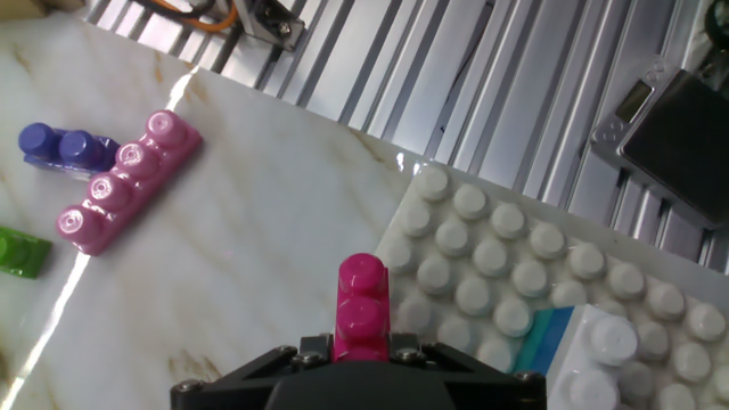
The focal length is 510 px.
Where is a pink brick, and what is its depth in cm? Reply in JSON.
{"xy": [92, 221], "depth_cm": 38.0}
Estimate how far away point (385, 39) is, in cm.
46.3
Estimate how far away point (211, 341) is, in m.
0.39
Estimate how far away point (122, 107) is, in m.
0.44
